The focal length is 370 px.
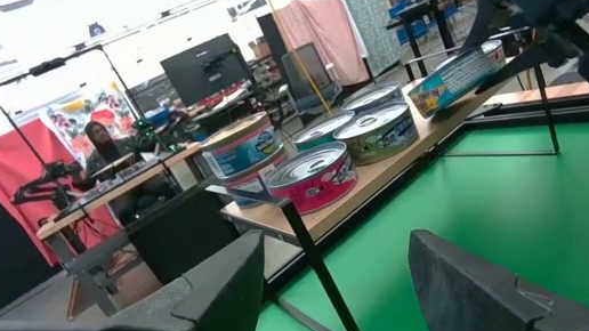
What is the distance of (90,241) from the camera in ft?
10.220

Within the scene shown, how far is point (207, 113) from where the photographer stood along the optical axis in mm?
3203

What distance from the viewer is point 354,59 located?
5.176 m

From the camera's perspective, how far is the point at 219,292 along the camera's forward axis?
67 millimetres

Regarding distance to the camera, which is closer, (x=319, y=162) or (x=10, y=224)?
(x=319, y=162)

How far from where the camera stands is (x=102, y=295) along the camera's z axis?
268.6 cm

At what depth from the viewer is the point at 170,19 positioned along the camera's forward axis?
4.562 m

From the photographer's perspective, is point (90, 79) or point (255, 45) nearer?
point (90, 79)

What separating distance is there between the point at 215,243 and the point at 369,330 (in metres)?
2.379

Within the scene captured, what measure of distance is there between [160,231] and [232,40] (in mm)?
1715

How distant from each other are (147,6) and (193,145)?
251.3 cm

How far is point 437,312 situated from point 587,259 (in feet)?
1.107

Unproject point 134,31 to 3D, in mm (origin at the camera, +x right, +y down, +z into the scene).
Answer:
(-1850, -1547, 4364)

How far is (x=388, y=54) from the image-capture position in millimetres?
5164

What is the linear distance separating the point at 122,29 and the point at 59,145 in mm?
1495

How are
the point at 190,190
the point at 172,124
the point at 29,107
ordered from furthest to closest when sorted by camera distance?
the point at 29,107, the point at 172,124, the point at 190,190

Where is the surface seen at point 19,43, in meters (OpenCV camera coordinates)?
(-2.818, -1.246, 3.893)

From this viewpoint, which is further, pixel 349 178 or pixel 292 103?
pixel 292 103

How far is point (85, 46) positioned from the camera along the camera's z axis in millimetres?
4157

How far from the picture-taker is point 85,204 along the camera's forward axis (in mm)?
2594

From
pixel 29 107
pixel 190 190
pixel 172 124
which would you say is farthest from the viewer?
pixel 29 107

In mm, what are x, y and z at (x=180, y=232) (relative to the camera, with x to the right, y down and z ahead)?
(-766, 453, 2505)

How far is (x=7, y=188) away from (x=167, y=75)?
2.512 meters
